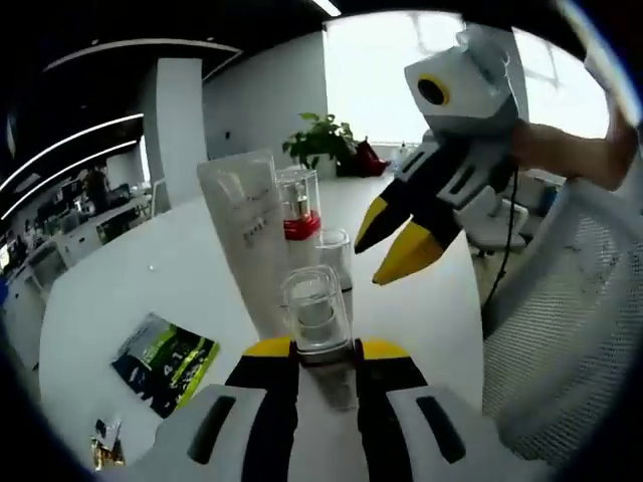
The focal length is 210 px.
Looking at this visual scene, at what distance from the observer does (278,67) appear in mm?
2113

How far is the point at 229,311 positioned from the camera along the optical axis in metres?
0.254

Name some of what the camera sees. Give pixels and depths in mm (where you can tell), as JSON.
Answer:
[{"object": "white table", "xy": [111, 291]}, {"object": "leafy potted plant", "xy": [324, 141], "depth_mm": 920}]

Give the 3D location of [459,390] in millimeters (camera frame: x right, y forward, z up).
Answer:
(123, 130, -136)

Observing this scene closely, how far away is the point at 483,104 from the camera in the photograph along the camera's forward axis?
0.080 meters

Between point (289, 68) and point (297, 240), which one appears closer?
point (297, 240)

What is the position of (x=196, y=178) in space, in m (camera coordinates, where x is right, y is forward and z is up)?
(-1.774, 2.444, 0.865)

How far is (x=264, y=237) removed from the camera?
12.7cm

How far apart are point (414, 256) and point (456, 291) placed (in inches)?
7.56

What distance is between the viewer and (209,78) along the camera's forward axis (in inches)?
97.68

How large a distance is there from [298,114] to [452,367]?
283.3 cm

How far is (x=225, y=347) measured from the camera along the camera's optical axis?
200mm

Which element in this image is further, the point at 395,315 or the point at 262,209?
the point at 395,315

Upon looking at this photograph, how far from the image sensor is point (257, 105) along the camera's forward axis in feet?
8.089

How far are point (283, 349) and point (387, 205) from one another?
0.126m

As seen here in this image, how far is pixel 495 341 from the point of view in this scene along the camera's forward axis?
6.15 inches

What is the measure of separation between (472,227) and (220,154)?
12.321ft

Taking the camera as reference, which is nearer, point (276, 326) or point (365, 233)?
point (276, 326)
